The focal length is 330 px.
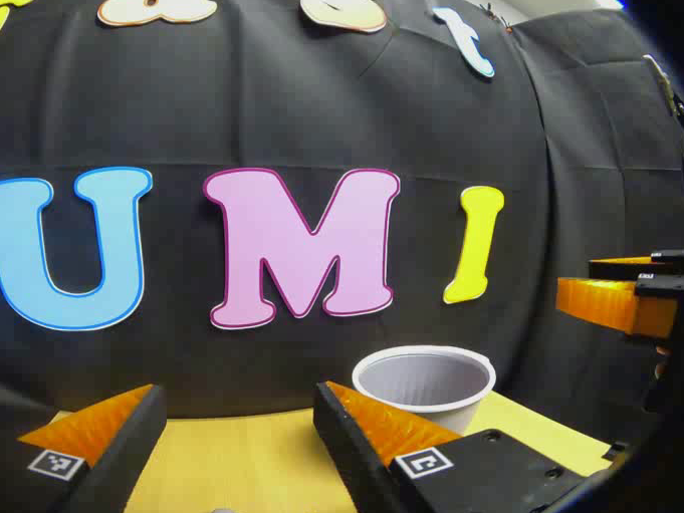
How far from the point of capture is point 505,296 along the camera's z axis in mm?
853

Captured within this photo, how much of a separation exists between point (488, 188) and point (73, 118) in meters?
0.876

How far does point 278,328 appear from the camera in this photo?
1.897ft

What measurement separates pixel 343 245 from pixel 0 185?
2.085 feet

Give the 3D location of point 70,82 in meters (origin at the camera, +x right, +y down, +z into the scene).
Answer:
(-0.429, -0.348, 0.321)

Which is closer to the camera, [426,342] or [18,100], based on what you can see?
[18,100]

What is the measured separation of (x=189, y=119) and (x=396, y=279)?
0.515 m

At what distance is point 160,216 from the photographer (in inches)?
17.39

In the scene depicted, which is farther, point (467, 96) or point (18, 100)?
point (467, 96)

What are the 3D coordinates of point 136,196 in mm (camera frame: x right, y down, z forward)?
(-312, -107, 413)

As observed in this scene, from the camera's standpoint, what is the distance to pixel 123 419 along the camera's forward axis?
0.088 m

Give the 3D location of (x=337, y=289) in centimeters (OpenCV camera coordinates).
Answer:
(-0.6, 7.0, 60.3)

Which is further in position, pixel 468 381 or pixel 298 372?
pixel 298 372

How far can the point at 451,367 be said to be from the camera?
0.535 metres

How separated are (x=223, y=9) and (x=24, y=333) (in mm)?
828

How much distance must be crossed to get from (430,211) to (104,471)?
0.671m

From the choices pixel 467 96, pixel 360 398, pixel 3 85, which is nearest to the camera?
pixel 360 398

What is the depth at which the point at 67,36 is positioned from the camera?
0.286 metres

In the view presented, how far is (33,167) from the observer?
0.322 meters

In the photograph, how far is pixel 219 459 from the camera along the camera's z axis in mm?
479

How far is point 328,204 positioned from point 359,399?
458mm

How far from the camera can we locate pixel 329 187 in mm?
551

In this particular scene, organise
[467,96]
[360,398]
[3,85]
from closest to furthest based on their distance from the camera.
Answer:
[360,398], [3,85], [467,96]
